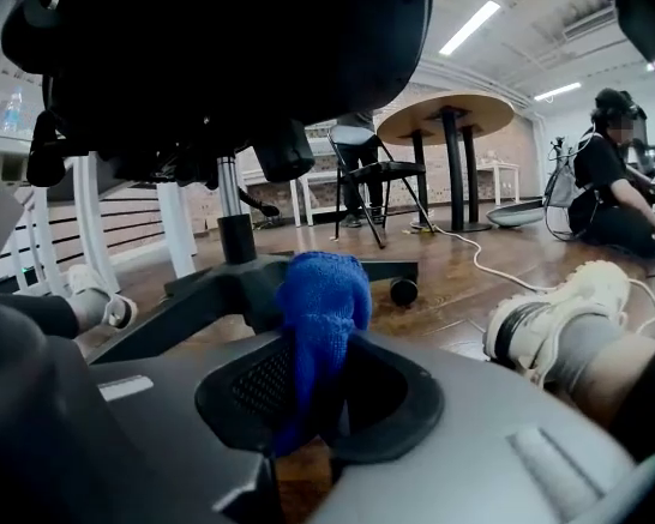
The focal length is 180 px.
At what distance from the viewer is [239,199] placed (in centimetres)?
24.0

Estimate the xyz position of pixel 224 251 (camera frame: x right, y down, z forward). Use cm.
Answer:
(-15.1, -1.4, 24.6)

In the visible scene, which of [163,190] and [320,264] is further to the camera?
[163,190]

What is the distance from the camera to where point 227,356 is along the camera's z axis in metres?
0.07

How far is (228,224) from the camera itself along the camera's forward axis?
0.23 metres

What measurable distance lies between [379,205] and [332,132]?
33.39 inches

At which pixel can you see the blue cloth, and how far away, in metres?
(323, 297), 0.103 metres

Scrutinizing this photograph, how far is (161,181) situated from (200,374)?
1.419 ft

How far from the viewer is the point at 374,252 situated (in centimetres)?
80.6

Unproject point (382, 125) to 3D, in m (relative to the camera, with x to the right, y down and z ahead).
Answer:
(0.372, -0.895, 0.980)

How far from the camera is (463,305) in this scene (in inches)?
13.76

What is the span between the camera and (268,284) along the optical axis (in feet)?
0.76

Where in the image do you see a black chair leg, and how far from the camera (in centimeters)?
(181, 297), 19.5 centimeters

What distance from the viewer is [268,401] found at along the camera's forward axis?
0.08 meters

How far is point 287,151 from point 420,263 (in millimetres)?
592

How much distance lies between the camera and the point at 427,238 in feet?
3.02

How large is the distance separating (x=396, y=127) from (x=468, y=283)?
114.5cm

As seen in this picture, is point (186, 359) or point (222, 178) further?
point (222, 178)

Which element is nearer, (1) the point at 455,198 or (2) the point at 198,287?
(2) the point at 198,287

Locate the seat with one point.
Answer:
(234, 35)
